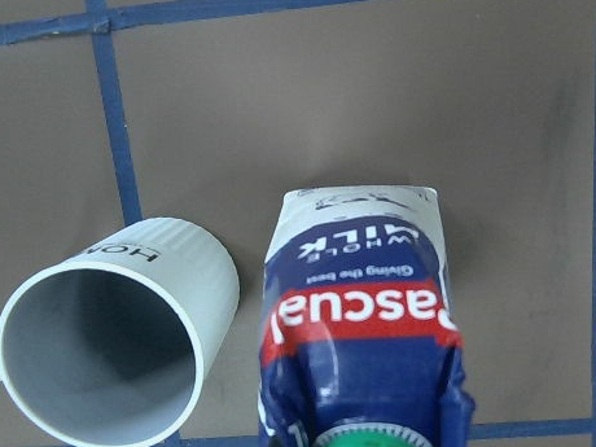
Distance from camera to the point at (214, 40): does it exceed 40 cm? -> No
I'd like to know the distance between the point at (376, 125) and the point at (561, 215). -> ~10.4 cm
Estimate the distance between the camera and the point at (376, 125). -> ~29.9 cm
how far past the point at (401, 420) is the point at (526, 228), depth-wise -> ~17.3 cm
